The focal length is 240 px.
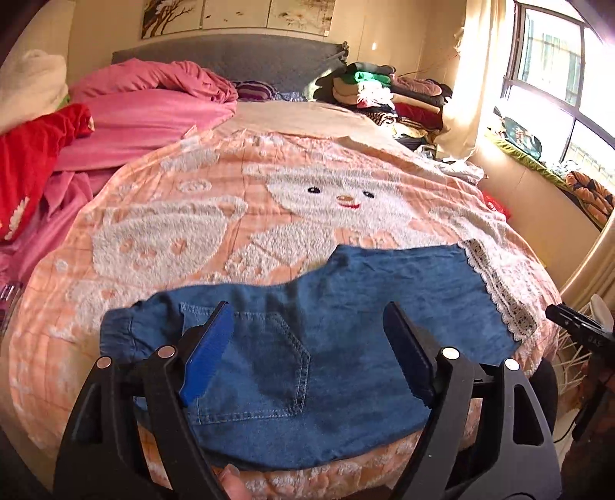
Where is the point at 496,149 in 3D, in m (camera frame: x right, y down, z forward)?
(1.492, -0.759, 1.295)

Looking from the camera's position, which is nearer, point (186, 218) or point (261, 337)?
point (261, 337)

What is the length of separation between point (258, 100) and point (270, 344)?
5.587 ft

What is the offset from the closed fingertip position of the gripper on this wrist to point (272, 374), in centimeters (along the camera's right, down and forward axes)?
(-2.8, 7.1, 4.3)

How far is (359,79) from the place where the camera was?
1475mm

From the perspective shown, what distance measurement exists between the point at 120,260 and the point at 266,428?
0.921 ft

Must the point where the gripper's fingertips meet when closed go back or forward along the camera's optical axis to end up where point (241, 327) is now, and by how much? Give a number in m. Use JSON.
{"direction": "forward", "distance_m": 0.066}

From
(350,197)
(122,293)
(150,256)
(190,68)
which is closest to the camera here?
(122,293)

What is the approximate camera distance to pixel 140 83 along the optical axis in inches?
17.34

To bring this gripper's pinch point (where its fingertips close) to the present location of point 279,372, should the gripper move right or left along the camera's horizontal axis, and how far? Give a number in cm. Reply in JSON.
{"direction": "left", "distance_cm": 2.2}

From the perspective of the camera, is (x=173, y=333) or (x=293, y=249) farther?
(x=293, y=249)

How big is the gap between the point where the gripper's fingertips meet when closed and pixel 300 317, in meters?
0.10

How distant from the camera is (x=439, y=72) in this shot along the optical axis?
1.62 metres

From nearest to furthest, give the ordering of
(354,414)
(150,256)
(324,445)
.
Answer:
(324,445) → (354,414) → (150,256)

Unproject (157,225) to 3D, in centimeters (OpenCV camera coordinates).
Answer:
(-22.0, -3.0, 29.8)

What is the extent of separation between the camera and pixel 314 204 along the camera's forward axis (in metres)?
0.40

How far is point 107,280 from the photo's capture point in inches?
8.79

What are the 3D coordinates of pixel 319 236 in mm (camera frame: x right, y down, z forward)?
(18, -14, 341)

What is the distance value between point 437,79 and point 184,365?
2715mm

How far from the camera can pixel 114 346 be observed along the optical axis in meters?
0.12

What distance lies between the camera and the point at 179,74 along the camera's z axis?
1.800 ft

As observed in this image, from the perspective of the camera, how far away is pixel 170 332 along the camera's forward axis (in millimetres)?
156

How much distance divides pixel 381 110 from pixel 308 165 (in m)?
1.38

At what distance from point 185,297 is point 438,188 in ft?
2.04

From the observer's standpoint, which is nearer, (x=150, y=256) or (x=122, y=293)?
(x=122, y=293)

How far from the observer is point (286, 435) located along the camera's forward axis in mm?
137

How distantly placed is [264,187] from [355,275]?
248 mm
